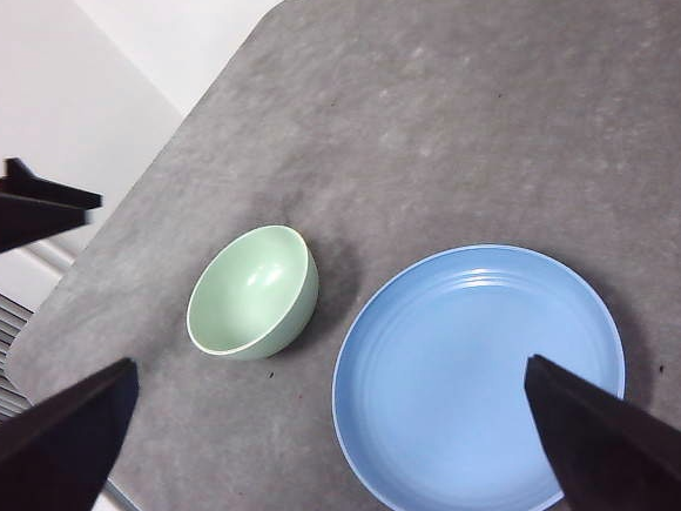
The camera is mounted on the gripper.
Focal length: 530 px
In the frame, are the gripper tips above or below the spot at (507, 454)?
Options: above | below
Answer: above
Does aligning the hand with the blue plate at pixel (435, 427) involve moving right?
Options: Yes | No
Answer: Yes
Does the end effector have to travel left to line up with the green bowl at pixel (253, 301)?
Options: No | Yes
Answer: Yes
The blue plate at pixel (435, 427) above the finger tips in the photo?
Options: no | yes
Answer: no
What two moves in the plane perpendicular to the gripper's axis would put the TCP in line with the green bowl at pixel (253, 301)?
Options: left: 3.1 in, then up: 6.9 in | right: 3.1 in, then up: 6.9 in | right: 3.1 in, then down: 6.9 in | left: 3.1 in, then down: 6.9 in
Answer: left: 3.1 in, then down: 6.9 in
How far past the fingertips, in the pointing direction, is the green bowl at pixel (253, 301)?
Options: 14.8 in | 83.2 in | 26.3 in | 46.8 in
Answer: 14.8 in
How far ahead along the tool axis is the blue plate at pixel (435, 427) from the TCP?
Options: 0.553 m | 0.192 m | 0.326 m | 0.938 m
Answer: 0.192 m
